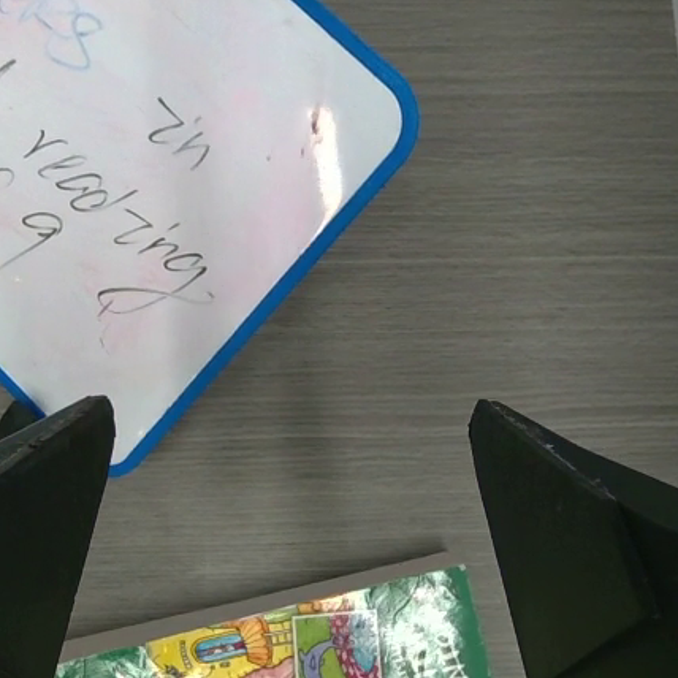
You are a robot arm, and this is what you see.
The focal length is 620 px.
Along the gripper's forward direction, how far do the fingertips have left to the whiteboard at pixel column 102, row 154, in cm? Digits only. 13.2
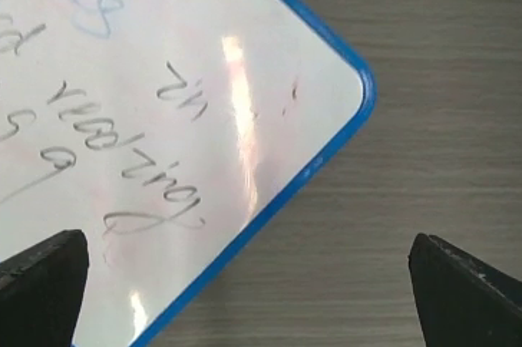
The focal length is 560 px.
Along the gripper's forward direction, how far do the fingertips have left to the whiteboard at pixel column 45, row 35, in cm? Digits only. 15.2
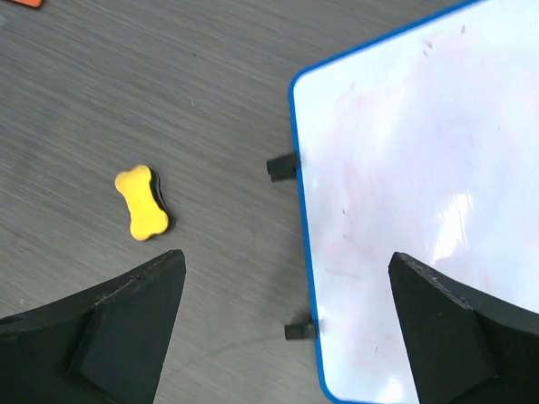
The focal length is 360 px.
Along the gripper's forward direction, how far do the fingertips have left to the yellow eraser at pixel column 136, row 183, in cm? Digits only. 16.5
